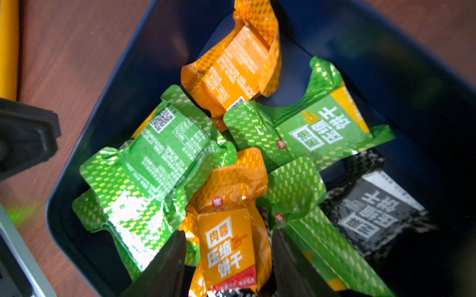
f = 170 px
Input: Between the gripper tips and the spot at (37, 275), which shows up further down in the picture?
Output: In the picture, the spot at (37, 275) appears further down.
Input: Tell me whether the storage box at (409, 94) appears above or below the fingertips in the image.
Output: In the image, the storage box at (409, 94) is above the fingertips.
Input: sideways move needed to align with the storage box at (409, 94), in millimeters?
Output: Something like 79 mm to the right.
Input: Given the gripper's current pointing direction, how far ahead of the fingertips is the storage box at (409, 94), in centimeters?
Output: 1.5 cm more.
